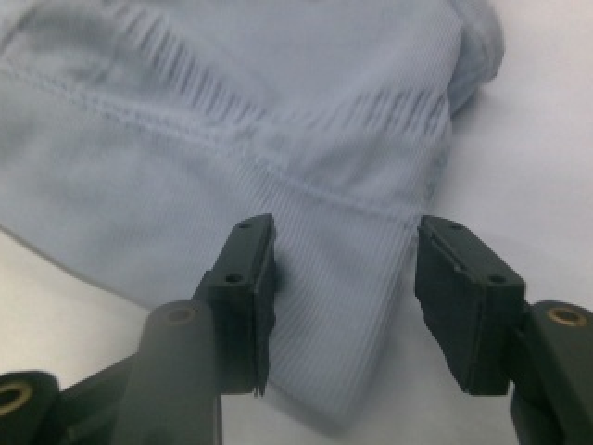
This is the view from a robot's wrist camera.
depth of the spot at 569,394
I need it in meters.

Depth: 0.050 m.

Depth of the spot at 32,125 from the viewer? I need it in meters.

Somewhere near 0.166 m.

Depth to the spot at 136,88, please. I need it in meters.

Roughly 0.164 m.

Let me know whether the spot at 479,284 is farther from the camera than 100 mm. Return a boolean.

False

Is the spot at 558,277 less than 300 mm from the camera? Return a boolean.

True

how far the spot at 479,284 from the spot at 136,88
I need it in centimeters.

Straight line: 15.0 cm.

